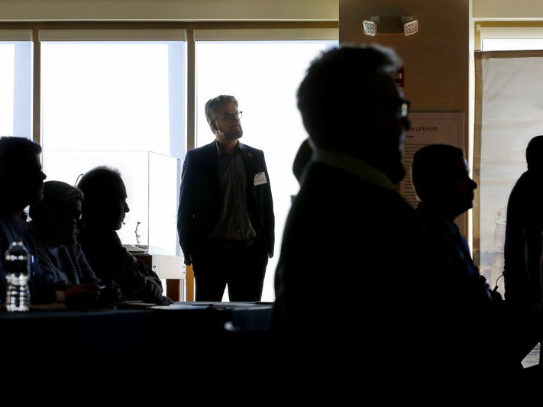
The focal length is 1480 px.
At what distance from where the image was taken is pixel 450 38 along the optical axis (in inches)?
421

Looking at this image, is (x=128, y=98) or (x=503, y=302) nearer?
(x=503, y=302)

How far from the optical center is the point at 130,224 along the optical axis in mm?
11143

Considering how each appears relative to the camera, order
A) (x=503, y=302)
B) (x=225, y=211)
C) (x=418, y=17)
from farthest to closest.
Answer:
(x=418, y=17), (x=225, y=211), (x=503, y=302)

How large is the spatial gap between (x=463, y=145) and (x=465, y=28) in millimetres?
845

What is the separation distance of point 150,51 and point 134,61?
0.15m

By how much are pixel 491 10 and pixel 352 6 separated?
4.45 ft

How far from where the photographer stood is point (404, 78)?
10686 millimetres

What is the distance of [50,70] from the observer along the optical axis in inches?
484

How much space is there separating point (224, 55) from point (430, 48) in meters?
2.18

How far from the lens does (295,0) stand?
1186 centimetres

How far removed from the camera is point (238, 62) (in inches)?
479

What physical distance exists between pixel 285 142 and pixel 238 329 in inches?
372

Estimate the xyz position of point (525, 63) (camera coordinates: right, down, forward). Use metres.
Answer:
(1.97, -1.08, 11.42)

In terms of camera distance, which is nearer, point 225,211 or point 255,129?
point 225,211

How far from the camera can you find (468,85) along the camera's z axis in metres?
10.7

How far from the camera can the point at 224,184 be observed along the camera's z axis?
9204mm

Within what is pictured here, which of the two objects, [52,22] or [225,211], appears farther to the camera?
[52,22]

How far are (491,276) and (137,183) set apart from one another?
2813 millimetres

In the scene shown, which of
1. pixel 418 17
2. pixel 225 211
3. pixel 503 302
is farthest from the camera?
pixel 418 17

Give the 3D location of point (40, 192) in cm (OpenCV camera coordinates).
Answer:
(-87, -4, 556)

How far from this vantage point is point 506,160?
11356mm

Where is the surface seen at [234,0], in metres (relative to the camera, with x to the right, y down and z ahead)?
(-0.30, -1.65, 11.97)
